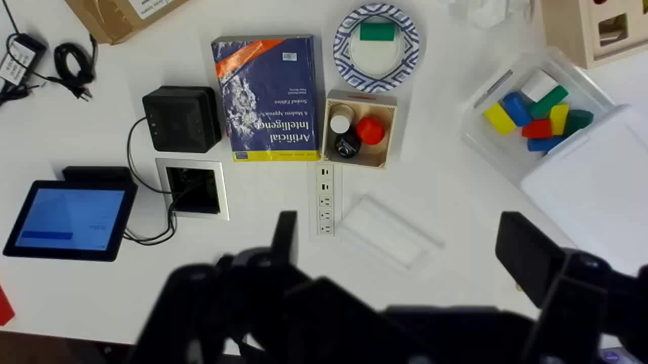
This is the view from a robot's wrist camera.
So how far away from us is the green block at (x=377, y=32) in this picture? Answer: Around 64.0 centimeters.
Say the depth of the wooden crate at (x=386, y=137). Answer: Looks like 74.5 centimeters.
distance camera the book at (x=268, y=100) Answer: Roughly 70.7 centimeters from the viewpoint.
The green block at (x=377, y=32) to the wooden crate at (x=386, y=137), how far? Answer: roughly 20.2 centimeters
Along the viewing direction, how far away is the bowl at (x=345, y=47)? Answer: I'd say 67.1 centimeters.
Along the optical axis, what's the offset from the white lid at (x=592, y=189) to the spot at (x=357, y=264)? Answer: That's about 30.2 centimeters.
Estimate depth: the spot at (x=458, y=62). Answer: 67.5 centimeters or so.
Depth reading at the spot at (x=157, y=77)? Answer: I'd estimate 76.2 centimeters.
